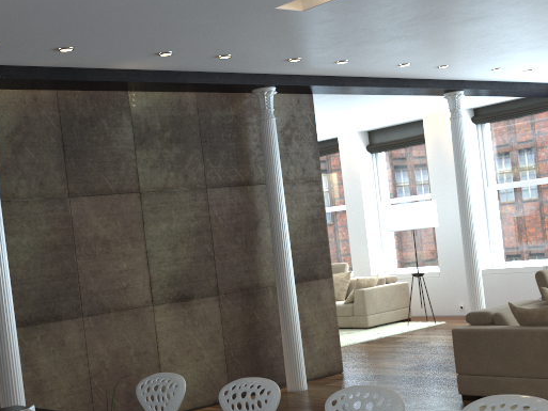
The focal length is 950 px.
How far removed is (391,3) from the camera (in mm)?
6669

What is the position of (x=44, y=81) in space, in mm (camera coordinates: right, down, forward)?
(-1796, -968, 7364)

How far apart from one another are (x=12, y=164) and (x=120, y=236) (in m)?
1.15

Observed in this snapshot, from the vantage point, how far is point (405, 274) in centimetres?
1478

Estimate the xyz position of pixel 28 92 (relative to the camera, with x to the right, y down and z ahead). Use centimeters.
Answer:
(-200, -92, 766)

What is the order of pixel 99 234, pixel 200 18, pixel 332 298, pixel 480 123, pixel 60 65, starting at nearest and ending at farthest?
pixel 200 18 → pixel 60 65 → pixel 99 234 → pixel 332 298 → pixel 480 123

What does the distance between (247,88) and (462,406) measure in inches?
138

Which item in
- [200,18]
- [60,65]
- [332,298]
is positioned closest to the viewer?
[200,18]

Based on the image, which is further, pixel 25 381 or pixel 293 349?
pixel 293 349

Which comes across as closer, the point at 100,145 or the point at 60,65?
the point at 60,65

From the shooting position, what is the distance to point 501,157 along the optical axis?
13858 millimetres

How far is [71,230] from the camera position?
780cm

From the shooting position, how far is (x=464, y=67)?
32.8 ft

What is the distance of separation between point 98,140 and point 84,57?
1.09 metres

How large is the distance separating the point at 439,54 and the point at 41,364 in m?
4.61

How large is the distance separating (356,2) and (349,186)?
29.9 feet

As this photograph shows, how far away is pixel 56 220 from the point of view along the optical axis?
7.71 metres

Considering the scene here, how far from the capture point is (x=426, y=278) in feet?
47.5

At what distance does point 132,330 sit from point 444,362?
347 cm

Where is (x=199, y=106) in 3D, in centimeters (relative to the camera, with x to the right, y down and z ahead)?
(-70, -92, 885)

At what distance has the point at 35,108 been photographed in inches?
303

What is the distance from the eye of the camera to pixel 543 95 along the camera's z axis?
12.5 m

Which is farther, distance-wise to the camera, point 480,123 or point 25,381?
point 480,123
